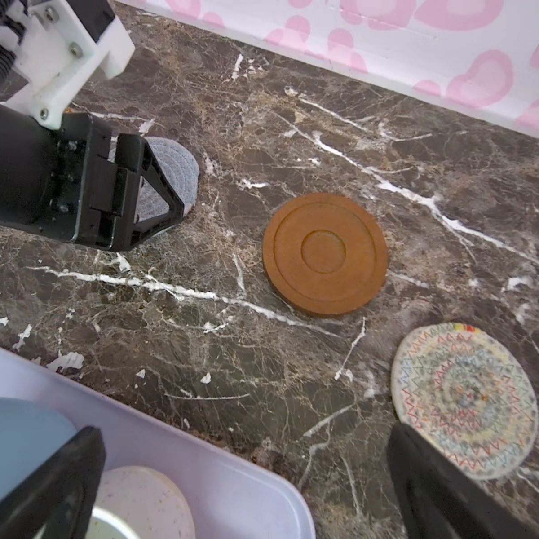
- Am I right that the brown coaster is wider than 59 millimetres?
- yes
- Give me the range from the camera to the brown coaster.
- The z-distance from the camera to the brown coaster is 270 millimetres.
